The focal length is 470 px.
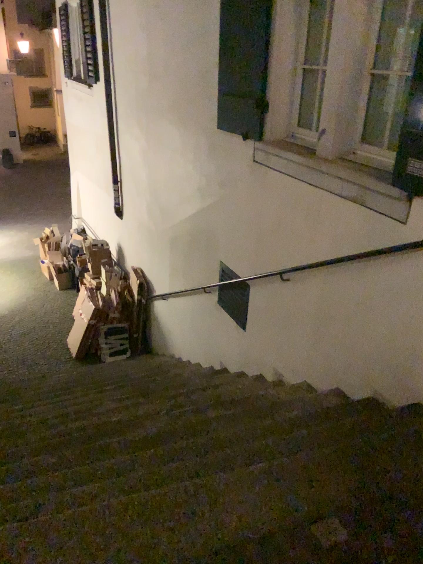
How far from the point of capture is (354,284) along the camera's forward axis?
281 cm

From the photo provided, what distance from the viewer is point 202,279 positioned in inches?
191

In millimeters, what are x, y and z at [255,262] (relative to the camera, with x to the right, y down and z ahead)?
(371, -113, 3861)

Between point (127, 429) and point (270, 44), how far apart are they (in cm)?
271

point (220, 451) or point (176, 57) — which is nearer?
point (220, 451)

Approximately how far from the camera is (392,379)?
2.59 meters

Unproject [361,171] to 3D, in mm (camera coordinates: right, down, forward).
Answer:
(850, -586, 2637)

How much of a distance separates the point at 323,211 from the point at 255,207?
33.3 inches

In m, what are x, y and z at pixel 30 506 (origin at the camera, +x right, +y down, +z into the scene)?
(-0.69, 0.89, 1.80)

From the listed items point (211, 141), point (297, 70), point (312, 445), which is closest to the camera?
point (312, 445)

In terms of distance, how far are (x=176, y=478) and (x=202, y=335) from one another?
3.08 metres

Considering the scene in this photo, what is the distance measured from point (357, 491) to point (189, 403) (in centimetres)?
178

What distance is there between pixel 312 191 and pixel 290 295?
2.69 feet

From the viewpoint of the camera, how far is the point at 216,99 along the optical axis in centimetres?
405

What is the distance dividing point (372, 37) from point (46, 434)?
3080 millimetres

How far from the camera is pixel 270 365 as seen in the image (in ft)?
12.6

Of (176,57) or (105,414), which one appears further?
(176,57)

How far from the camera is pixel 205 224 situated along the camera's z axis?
184 inches

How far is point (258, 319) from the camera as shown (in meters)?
3.97

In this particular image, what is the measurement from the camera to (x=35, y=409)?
376 cm

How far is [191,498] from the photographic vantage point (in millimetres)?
1628

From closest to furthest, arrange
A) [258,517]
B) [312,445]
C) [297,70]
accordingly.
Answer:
1. [258,517]
2. [312,445]
3. [297,70]

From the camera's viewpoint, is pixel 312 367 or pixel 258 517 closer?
pixel 258 517
